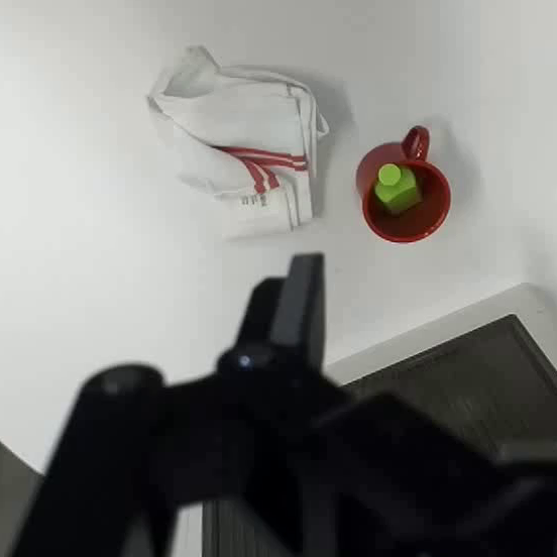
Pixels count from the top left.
Q: Depth reading at the red mug?
A: 82.6cm
Q: Does the red mug stretch wider than 16cm? Yes or no?
A: no
Q: Between the table seen at x=544, y=41 and the red mug seen at x=410, y=226, how far is it?
A: 24.4cm
